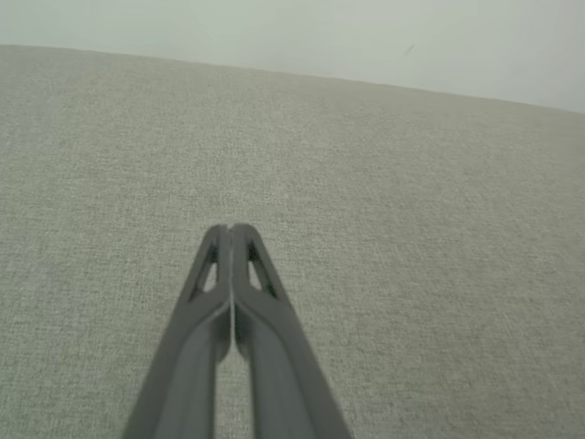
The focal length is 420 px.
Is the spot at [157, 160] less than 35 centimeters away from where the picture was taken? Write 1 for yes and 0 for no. 1
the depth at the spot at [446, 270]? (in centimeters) 23.6 centimeters
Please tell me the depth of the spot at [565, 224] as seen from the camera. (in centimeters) 29.1 centimeters
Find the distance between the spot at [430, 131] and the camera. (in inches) 14.1 inches
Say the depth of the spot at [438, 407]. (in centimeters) 18.4 centimeters
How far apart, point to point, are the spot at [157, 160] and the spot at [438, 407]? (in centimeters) 19.0 centimeters
